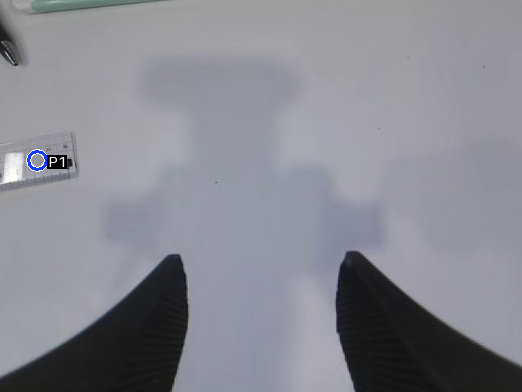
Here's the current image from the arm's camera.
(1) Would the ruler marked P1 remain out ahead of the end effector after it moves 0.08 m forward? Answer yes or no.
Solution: yes
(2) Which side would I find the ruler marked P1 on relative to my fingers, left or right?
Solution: left
